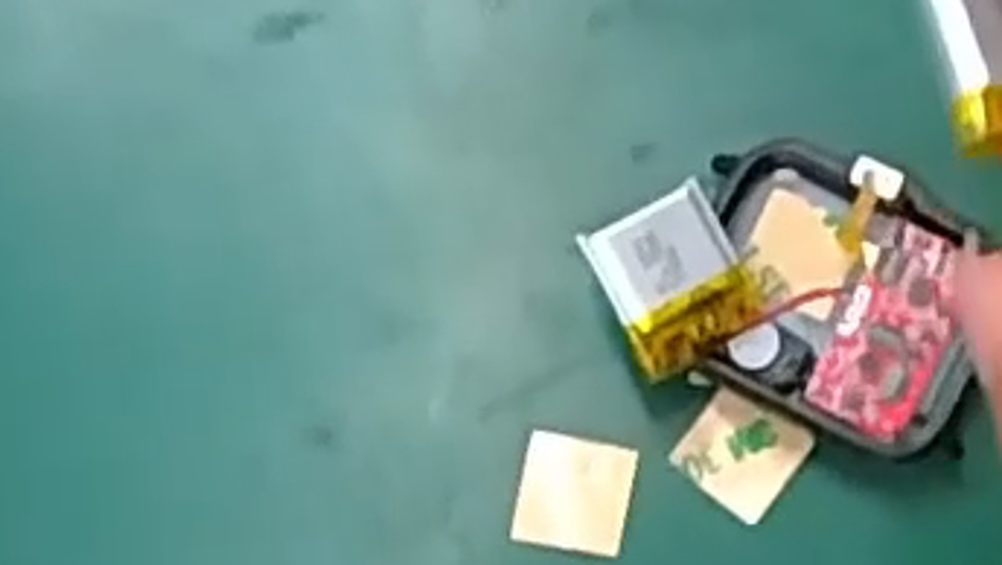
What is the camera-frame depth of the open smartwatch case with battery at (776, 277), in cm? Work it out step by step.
Edge pixels: (577, 242), (968, 242)
True span across the line of sight: about 5.5 cm
Apparent span = 968 - 577 = 391 px
Focal length: about 1750 px
Depth = focal length * true span / apparent span = 1750 * 5.5 / 391 = 24.6 cm
